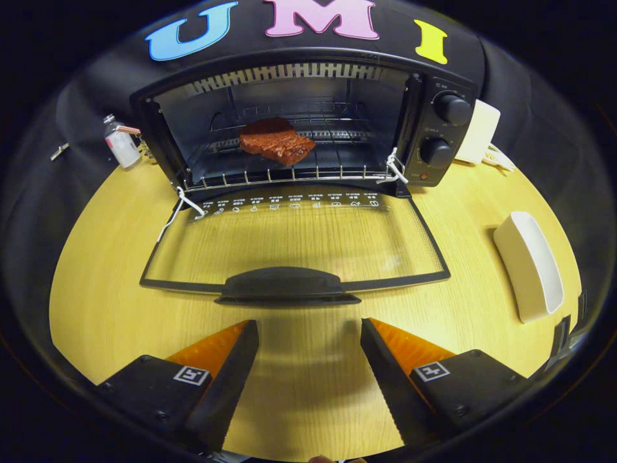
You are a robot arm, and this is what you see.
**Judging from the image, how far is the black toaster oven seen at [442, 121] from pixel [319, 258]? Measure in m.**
0.203

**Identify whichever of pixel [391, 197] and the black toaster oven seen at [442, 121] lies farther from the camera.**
pixel [391, 197]

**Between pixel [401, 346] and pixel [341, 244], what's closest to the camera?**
pixel [401, 346]

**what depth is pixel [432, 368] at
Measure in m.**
0.060

